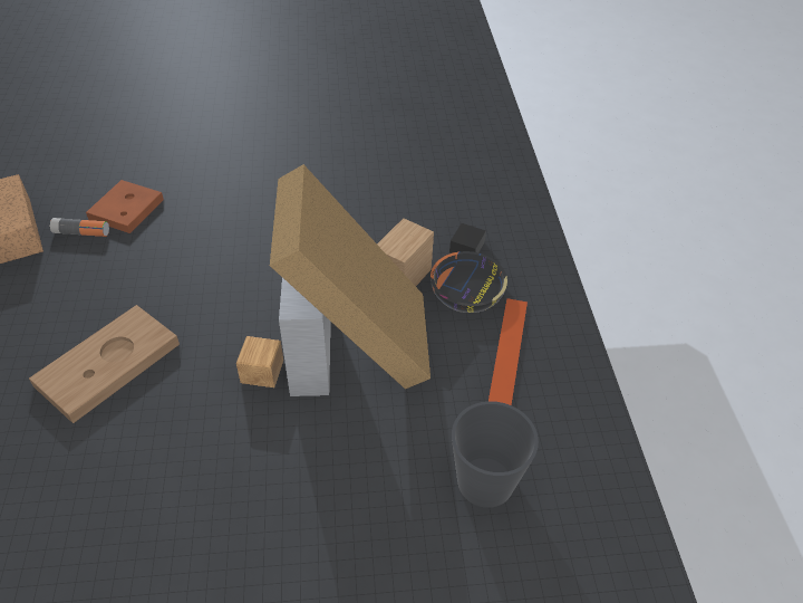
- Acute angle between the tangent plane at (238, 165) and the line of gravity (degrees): 90
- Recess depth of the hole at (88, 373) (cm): 0.6
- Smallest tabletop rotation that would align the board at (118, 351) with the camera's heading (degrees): 38
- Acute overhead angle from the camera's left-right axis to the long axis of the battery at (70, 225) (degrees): 4
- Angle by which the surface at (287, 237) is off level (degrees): 33
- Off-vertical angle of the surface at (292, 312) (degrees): 90
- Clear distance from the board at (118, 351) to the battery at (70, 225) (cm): 13.7
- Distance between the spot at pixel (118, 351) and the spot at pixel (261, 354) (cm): 15.8
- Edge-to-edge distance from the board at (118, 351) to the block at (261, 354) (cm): 7.9
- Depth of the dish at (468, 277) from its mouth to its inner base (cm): 1.5
